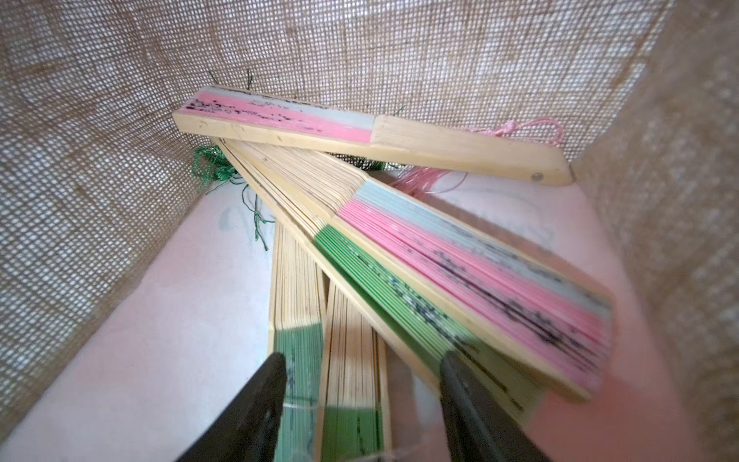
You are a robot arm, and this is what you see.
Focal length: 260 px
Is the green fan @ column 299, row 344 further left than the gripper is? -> yes
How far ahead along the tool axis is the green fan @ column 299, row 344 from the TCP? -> 17 millimeters
